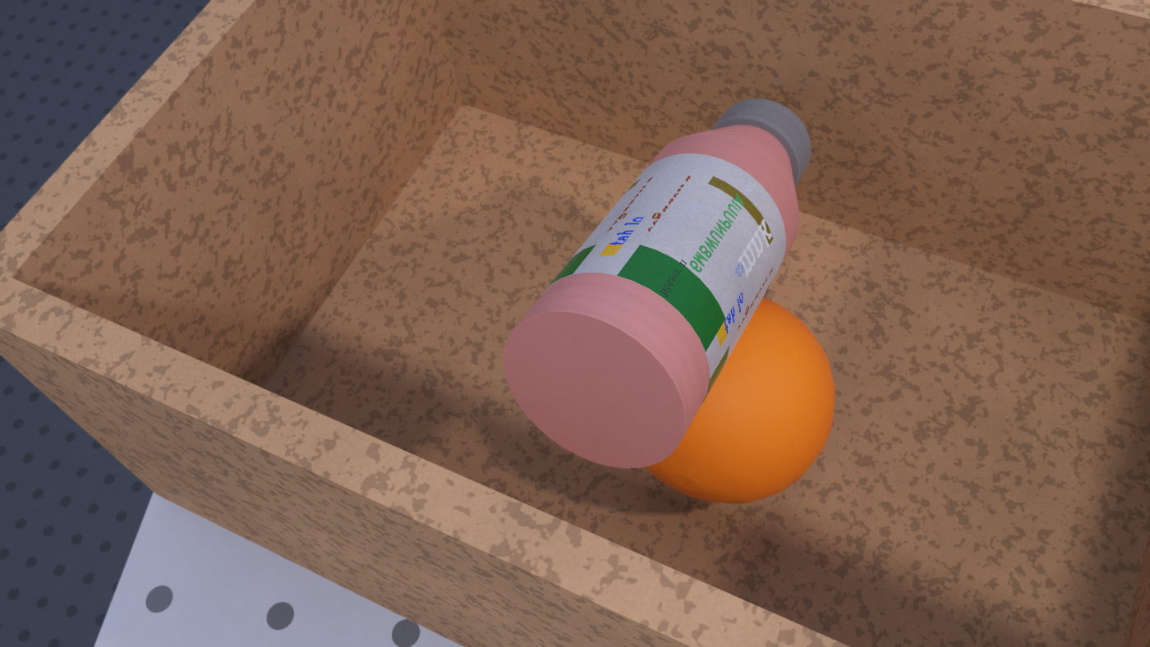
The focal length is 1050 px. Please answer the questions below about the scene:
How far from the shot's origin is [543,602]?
8.41 inches

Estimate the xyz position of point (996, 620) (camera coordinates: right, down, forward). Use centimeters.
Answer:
(12.1, 8.5, 30.0)

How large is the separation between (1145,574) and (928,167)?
0.136 metres

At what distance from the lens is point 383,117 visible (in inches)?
14.59

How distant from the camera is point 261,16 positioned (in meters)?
0.294

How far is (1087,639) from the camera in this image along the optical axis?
0.968 feet

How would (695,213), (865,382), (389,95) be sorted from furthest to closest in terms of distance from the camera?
(389,95) > (865,382) > (695,213)

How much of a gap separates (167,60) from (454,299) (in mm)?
130

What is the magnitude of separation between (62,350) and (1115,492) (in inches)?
11.56

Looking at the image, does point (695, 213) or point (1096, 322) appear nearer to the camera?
point (695, 213)

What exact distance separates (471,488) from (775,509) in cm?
14.3

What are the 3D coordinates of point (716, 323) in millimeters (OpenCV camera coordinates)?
(32, 0, 236)

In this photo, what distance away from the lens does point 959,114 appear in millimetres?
310

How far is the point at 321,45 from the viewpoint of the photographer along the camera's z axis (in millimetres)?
324

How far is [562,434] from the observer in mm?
247

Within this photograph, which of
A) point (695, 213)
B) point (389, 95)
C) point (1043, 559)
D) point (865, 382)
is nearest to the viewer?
point (695, 213)

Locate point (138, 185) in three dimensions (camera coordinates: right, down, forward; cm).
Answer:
(-11.4, -3.6, 27.3)

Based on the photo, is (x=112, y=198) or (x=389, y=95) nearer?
(x=112, y=198)

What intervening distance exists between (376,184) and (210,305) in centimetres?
8.8

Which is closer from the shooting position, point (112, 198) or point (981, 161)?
point (112, 198)

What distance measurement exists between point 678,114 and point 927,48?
96 mm

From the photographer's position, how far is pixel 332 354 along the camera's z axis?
365 millimetres

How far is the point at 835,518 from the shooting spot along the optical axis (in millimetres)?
319
